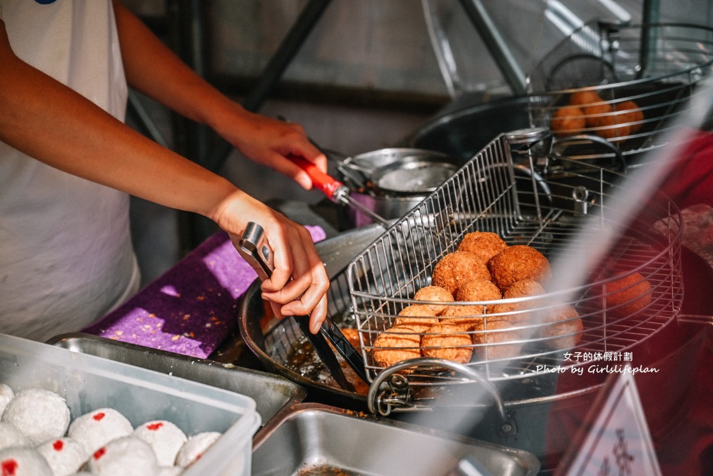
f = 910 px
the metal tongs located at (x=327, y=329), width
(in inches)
1.3 in
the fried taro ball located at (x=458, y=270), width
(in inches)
2.3 in
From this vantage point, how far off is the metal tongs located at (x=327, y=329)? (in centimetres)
90.5 cm
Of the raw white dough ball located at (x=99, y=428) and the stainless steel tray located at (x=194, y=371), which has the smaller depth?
the raw white dough ball
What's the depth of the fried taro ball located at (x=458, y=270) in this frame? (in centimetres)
96.5 cm
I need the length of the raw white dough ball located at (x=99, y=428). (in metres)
0.055 m
